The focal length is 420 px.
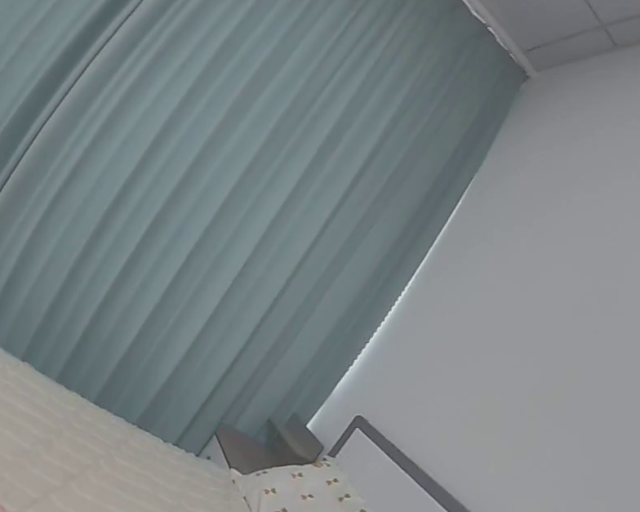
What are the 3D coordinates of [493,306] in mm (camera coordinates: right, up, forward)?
(644, -173, 1528)

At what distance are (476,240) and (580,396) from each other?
3.015 feet

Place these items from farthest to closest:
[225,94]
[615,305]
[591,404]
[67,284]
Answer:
[225,94] > [67,284] > [615,305] > [591,404]

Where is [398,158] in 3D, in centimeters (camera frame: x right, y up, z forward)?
(37.1, 45.9, 199.5)

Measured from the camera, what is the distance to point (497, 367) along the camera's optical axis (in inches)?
52.48

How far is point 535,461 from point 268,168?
1.416m

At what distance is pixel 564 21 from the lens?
1874 millimetres

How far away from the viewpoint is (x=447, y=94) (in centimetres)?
208.5

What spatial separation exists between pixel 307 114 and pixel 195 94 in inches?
18.77

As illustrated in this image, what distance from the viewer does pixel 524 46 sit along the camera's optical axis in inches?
85.45

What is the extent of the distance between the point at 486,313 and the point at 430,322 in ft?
0.895

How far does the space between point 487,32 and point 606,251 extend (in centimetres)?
150.1

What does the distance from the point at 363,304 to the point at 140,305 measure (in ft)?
3.290

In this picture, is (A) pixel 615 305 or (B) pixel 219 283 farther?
(B) pixel 219 283

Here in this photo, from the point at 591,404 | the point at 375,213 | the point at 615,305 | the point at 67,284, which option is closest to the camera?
the point at 591,404

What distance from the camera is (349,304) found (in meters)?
1.954

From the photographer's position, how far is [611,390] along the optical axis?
98.2 cm

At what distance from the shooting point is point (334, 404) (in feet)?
6.177

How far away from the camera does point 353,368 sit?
76.77 inches

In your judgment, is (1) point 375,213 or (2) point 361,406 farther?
(1) point 375,213

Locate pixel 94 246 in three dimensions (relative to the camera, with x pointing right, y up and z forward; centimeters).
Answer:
(-86.3, 5.6, 148.9)

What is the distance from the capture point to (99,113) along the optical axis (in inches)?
57.53

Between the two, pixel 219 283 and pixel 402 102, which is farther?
pixel 402 102
